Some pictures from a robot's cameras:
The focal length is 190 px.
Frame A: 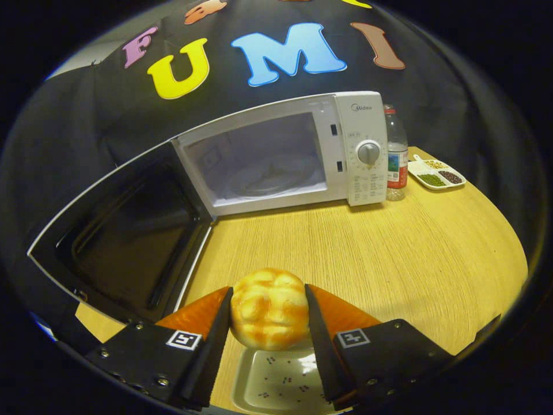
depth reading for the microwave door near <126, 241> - 18 cm
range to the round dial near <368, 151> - 26 cm
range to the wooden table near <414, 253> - 22 cm
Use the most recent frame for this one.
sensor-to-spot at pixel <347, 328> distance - 7 cm
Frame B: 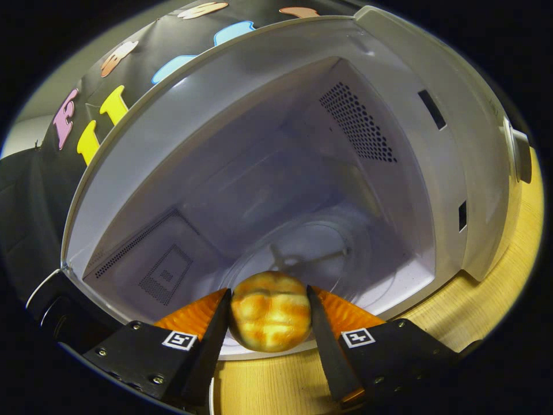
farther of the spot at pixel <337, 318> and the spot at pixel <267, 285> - the spot at pixel <267, 285>
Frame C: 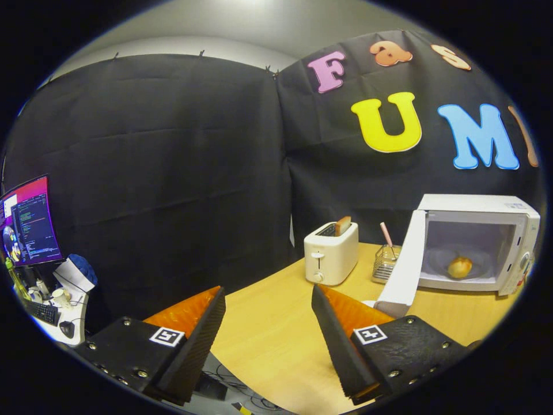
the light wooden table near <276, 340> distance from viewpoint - 29 cm
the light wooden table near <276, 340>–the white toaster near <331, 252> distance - 27 cm
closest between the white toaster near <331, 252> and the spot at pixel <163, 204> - the white toaster near <331, 252>
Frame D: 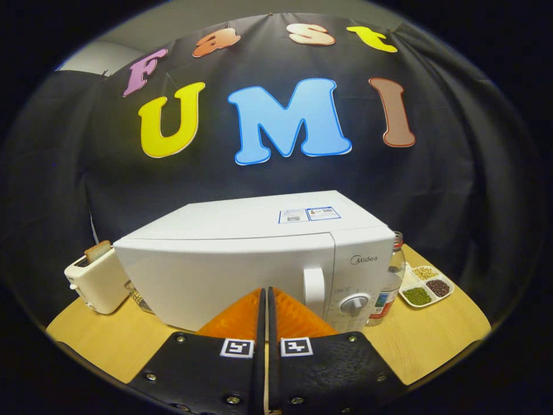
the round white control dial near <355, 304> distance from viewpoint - 18 cm
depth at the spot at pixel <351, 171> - 50 cm
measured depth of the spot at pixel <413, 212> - 50 cm
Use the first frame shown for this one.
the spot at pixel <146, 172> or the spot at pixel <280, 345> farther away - the spot at pixel <146, 172>
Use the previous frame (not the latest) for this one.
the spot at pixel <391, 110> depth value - 58 cm
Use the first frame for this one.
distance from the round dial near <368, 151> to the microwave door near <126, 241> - 37 cm
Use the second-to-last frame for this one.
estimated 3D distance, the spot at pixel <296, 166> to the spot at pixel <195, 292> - 87 cm
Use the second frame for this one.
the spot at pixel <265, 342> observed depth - 8 cm
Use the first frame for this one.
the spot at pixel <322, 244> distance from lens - 30 cm
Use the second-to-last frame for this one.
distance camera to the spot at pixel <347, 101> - 72 cm
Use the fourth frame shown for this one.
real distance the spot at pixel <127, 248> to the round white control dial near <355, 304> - 31 cm
